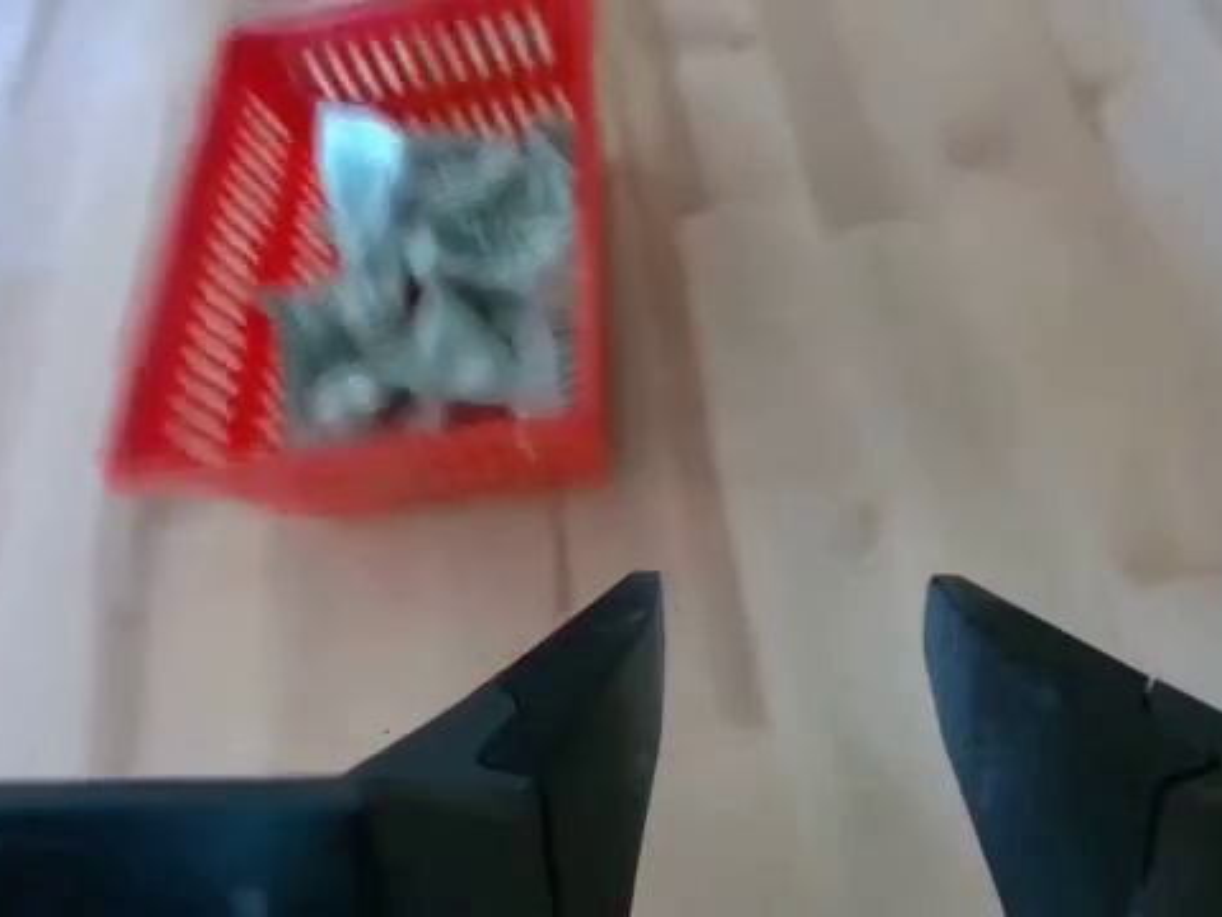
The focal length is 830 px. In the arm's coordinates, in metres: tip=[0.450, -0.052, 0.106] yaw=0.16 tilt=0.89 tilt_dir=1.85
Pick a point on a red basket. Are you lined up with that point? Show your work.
Red basket: pixel (474, 64)
Going straight down, the gripper lands at: (827, 752)
Offset right in the image ~ -0.093 m
Offset up in the image ~ 0.195 m
Image right, in the arm's axes = (cos(yaw), sin(yaw)) = (cos(0.16), sin(0.16)) = (0.987, 0.159)
Image up, in the arm's axes = (-sin(yaw), cos(yaw)) = (-0.159, 0.987)
Move = offset right * image right + offset up * image up = -0.093 * (0.987, 0.159) + 0.195 * (-0.159, 0.987) = (-0.123, 0.178) m
Goal = tip + move = (0.450, -0.052) + (-0.123, 0.178) = (0.327, 0.126) m
Length of the move = sqrt((-0.123)**2 + 0.178**2) = 0.216 m
Lined up (within 0.02 m)? 0.216 >= 0.02, so no
